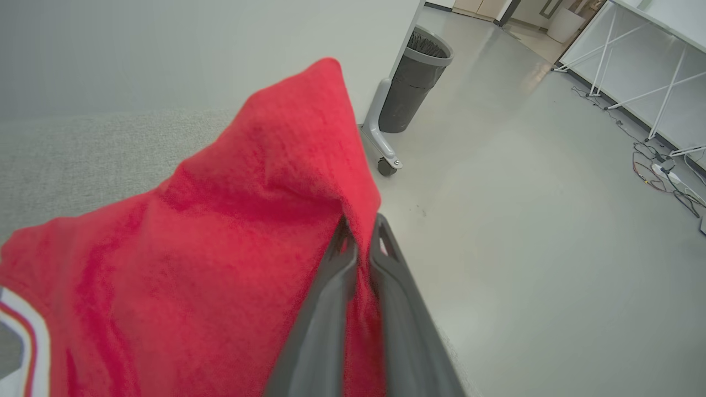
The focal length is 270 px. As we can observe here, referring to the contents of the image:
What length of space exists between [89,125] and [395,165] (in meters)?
0.687

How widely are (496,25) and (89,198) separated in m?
4.215

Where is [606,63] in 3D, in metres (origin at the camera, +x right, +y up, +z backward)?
(2.113, 1.122, -2.164)

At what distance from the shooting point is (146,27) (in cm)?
41.3

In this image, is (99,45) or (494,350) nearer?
(99,45)

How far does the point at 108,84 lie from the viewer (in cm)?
44.0

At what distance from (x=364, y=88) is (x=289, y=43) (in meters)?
0.264

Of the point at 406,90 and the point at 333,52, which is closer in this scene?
the point at 333,52

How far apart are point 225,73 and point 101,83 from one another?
20.2 cm

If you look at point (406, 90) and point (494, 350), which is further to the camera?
point (406, 90)

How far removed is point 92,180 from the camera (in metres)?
0.201

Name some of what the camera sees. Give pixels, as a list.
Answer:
- glossy floor [524, 220]
- stand [380, 144]
- ribbed liner [427, 46]

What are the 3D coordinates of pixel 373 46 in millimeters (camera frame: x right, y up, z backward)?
(51, 378, -669)

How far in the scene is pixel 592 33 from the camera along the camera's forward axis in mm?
2283

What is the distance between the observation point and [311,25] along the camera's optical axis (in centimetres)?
55.1

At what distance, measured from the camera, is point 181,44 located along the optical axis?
1.496 ft

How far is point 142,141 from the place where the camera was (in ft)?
0.803

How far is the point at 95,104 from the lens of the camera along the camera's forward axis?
0.449 metres
